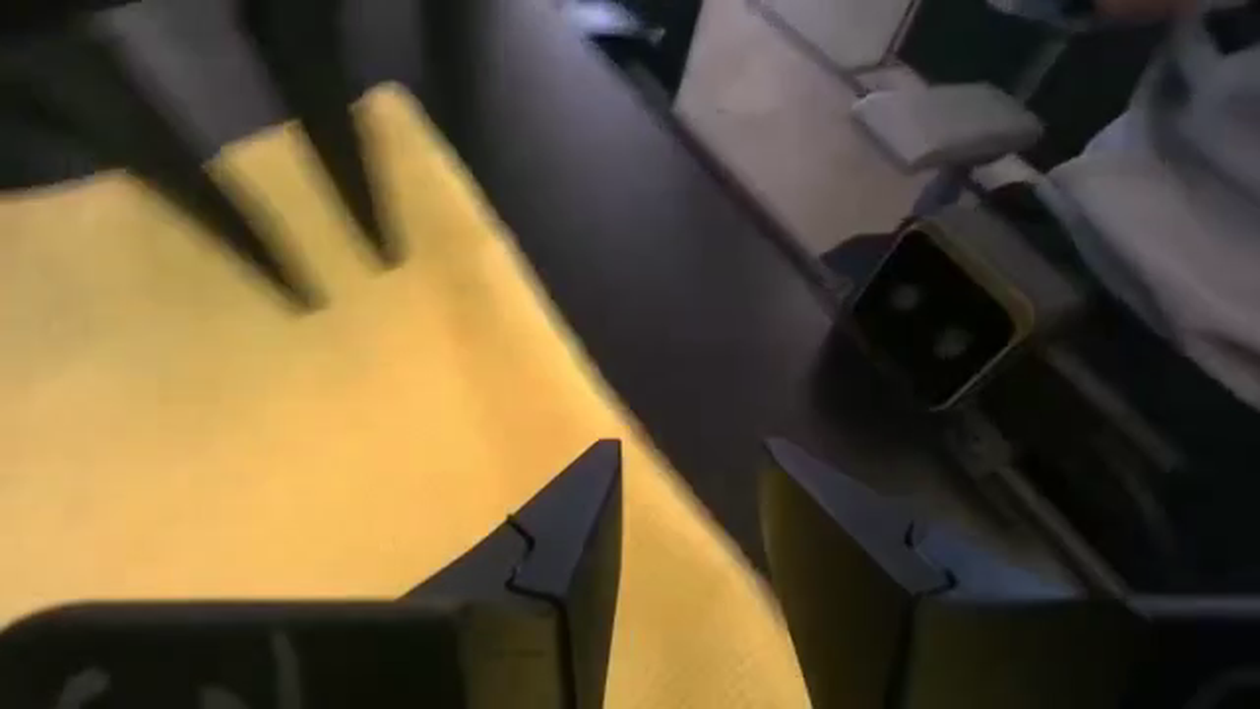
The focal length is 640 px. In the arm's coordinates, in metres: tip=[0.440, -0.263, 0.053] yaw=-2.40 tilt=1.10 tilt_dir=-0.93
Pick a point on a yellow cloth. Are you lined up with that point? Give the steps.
Yellow cloth: pixel (260, 451)
Where the gripper would land if lowered vertically: (642, 577)
Gap right in the image ≈ -0.089 m
Gap up in the image ≈ 0.020 m
Image right, in the arm's axes = (cos(yaw), sin(yaw)) = (cos(-2.40), sin(-2.40)) = (-0.737, -0.675)
Image up, in the arm's axes = (-sin(yaw), cos(yaw)) = (0.675, -0.737)
Move = gap right × image right + gap up × image up = -0.089 × (-0.737, -0.675) + 0.020 × (0.675, -0.737) = (0.079, 0.045) m
Target = tip + move = (0.440, -0.263) + (0.079, 0.045) = (0.519, -0.218) m
Distance to move = √(0.079² + 0.045²) = 0.091 m
Lined up (within 0.02 m)? 0.091 ≥ 0.02, so no
